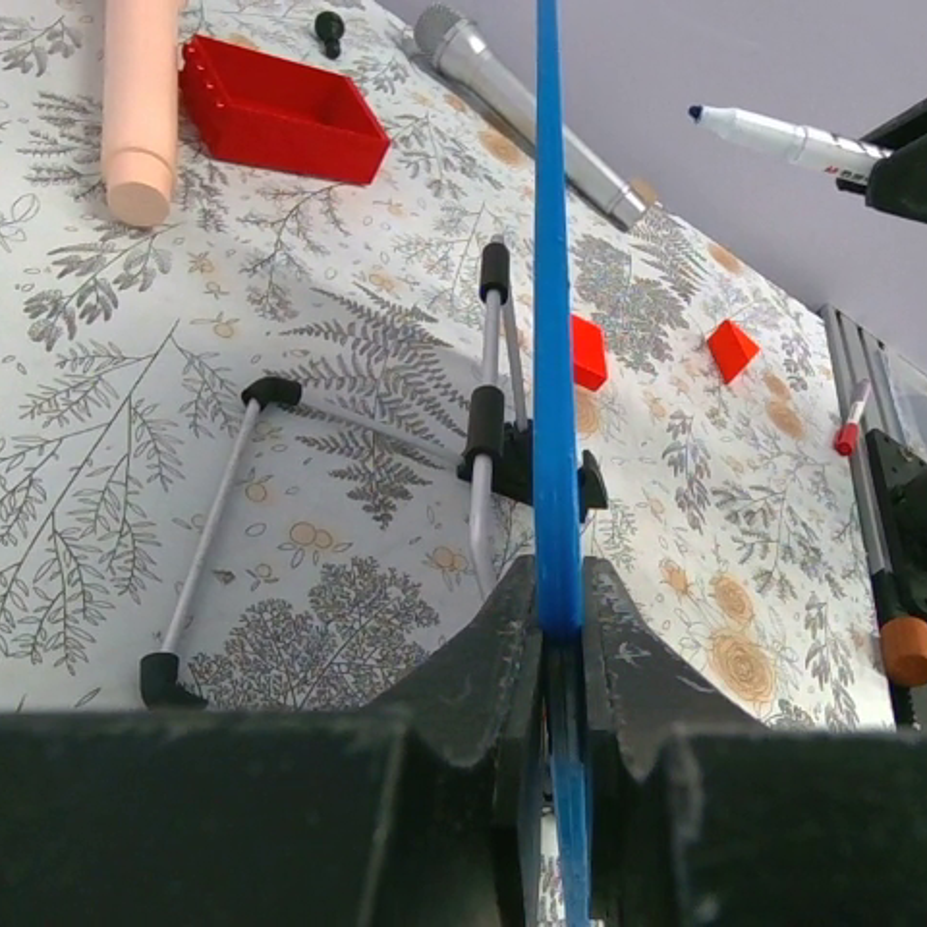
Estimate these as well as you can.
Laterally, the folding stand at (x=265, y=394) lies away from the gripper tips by 12.7 centimeters left.
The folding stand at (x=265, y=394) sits 34.7 centimeters from the camera.
